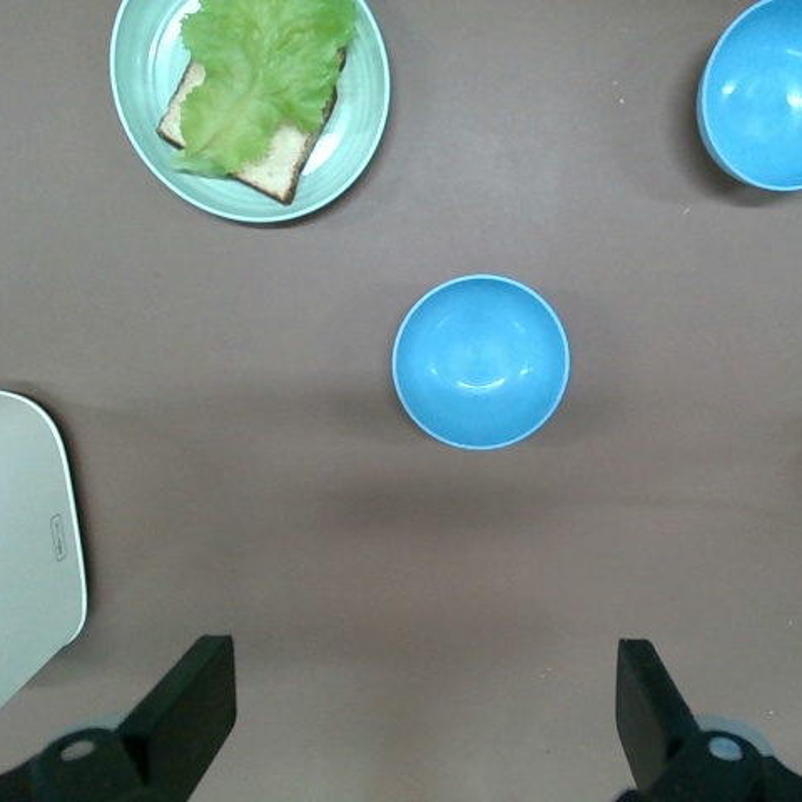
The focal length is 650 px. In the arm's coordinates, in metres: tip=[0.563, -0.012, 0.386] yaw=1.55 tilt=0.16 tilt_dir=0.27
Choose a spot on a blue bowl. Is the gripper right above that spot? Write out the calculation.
Blue bowl: pixel (482, 346)
Spot straight below the gripper: (435, 376)
Gap right in the image: about 0.039 m
Gap up in the image: about 0.022 m
Image right, in the arm's axes = (cos(yaw), sin(yaw)) = (cos(1.55), sin(1.55)) = (0.021, 1.000)
Image up, in the arm's axes = (-sin(yaw), cos(yaw)) = (-1.000, 0.021)
Move = gap right * image right + gap up * image up = 0.039 * (0.021, 1.000) + 0.022 * (-1.000, 0.021) = (-0.021, 0.039) m
New position = tip + move = (0.563, -0.012) + (-0.021, 0.039) = (0.542, 0.027) m
Length of the move = sqrt((-0.021)^2 + 0.039^2) = 0.044 m
Lined up (within 0.02 m)? 0.044 >= 0.02, so no
